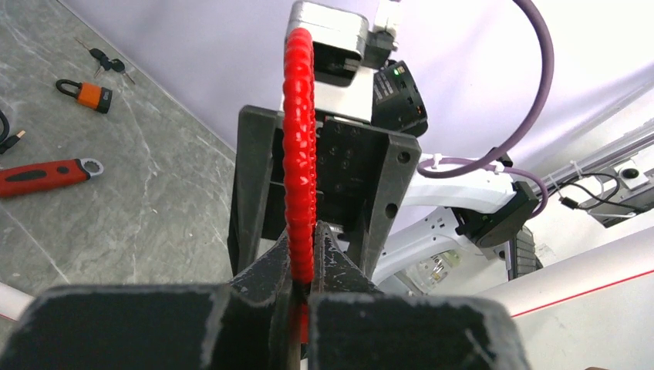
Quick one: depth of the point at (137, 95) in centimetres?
About 62.9 centimeters.
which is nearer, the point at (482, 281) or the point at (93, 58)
The point at (93, 58).
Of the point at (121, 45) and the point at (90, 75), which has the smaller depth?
The point at (90, 75).
